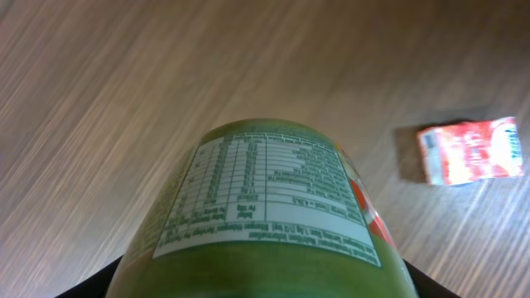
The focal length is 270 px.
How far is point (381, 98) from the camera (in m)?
0.26
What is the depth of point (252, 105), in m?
0.27
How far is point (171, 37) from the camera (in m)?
0.27
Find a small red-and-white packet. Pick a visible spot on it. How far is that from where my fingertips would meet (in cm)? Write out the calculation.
Where the fingertips would meet: pixel (261, 246), depth ≈ 9.5 cm
Small red-and-white packet: pixel (469, 149), depth ≈ 22.9 cm
Forward = object depth - fingertip depth = 22.9 - 9.5 = 13.4 cm
Right of the fingertips ≈ 17.9 cm
Down from the fingertips ≈ -3.4 cm
Total distance = sqrt(forward^2 + right^2 + down^2) = sqrt(13.4^2 + 17.9^2 + (-3.4)^2) = 22.6 cm
